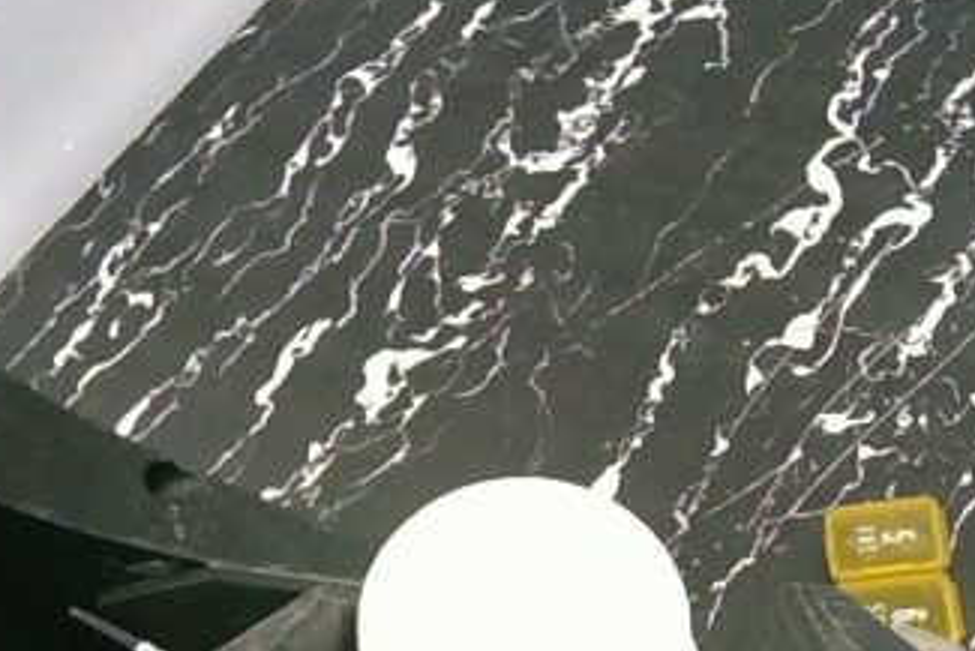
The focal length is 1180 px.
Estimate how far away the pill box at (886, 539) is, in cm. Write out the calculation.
True span ≈ 4.2 cm
Edge pixels: (827, 549), (949, 529)
Apparent span = √((949 − 827)² + (549 − 529)²) = 124 px
Depth = focal length × true span / apparent span = 1180 × 4.2 / 124 = 40.0 cm
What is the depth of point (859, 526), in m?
0.42
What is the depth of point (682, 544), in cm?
45.7
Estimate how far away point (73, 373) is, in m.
0.59
